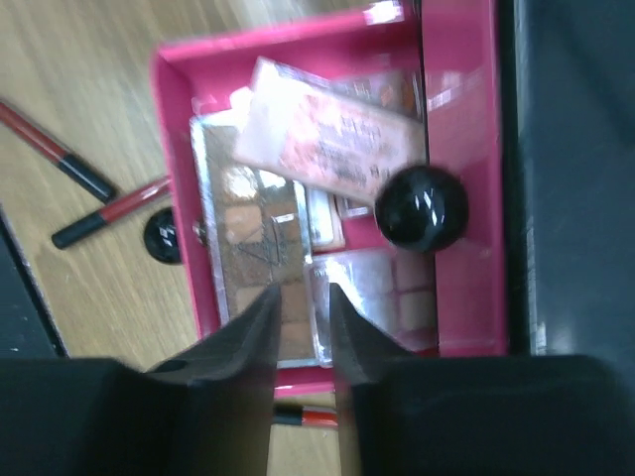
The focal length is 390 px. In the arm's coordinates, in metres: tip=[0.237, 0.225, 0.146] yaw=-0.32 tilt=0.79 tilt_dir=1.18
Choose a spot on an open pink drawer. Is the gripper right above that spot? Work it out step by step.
Open pink drawer: pixel (461, 149)
Spot straight below the gripper: (301, 274)
Error right in the image ≈ 0.051 m
Error up in the image ≈ 0.051 m
Image right, in the arm's axes = (cos(yaw), sin(yaw)) = (cos(-0.32), sin(-0.32)) = (0.949, -0.315)
Image up, in the arm's axes = (-sin(yaw), cos(yaw)) = (0.315, 0.949)
Move = error right · image right + error up · image up = 0.051 · (0.949, -0.315) + 0.051 · (0.315, 0.949) = (0.064, 0.032) m
Goal = tip + move = (0.237, 0.225) + (0.064, 0.032) = (0.301, 0.257) m
Distance to move = √(0.064² + 0.032²) = 0.072 m
Lined up (within 0.02 m)? 0.072 ≥ 0.02, so no
